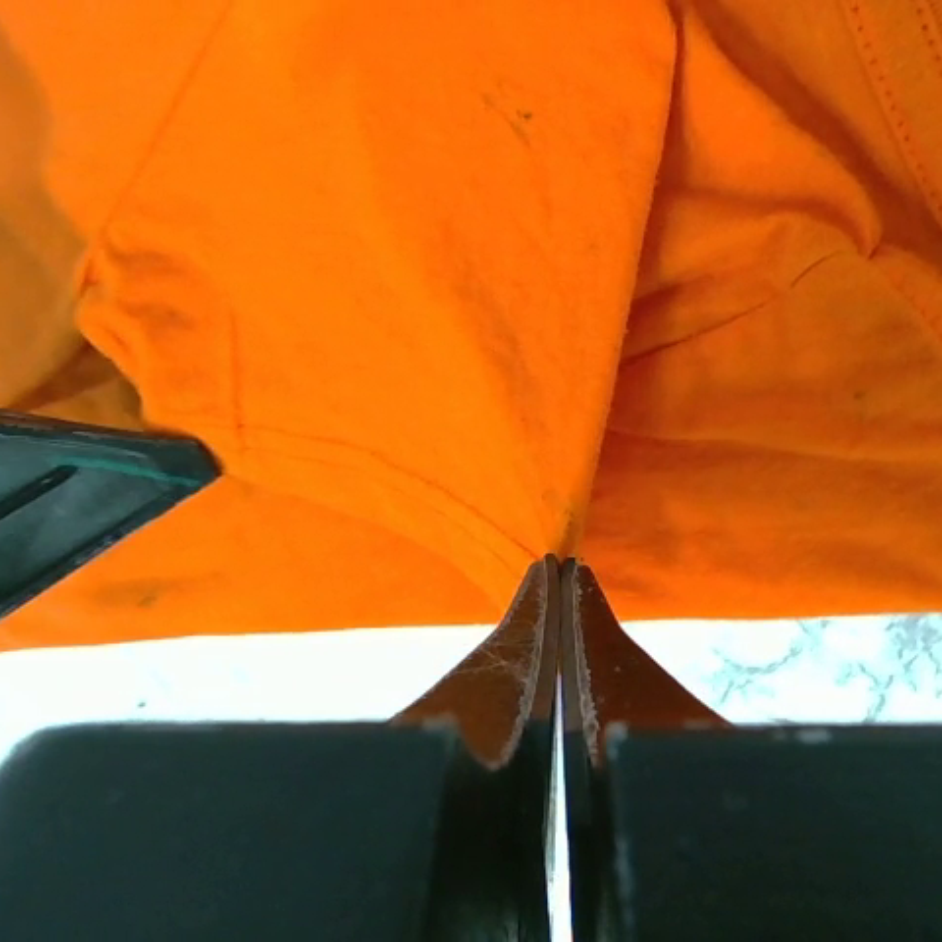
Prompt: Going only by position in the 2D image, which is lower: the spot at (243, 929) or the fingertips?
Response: In the 2D image, the spot at (243, 929) appears lower than the fingertips.

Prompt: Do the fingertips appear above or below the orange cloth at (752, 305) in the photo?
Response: In the photo, the fingertips are below the orange cloth at (752, 305).

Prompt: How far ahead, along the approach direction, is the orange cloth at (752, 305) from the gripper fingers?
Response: I'd say 0.033 m.

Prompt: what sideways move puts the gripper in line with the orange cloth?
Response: From here, 0.035 m to the right.

